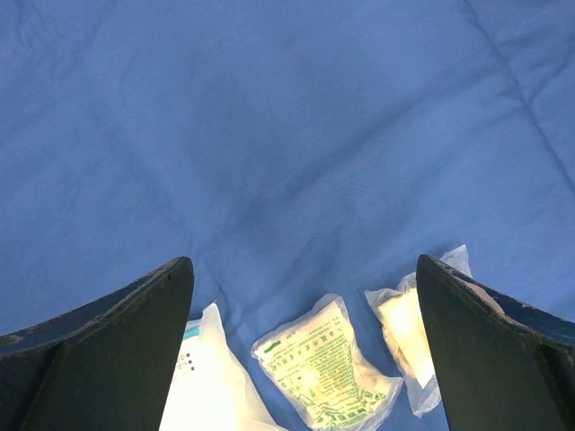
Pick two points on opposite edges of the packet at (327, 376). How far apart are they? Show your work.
True size ≈ 6.9 cm
Edge pixels: (292, 402), (360, 352)
Size in the image = √((360 - 292)² + (402 - 352)²) = 84 px
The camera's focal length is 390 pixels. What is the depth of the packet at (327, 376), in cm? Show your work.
Distance from the camera = focal length × true size / size in the image = 390 × 6.9 / 84 = 32.0 cm
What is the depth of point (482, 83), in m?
0.327
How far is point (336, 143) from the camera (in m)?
0.326
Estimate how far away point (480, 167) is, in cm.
32.9
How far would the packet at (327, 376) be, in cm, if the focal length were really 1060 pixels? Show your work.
Distance from the camera = focal length × true size / size in the image = 1060 × 6.9 / 84 = 87.1 cm
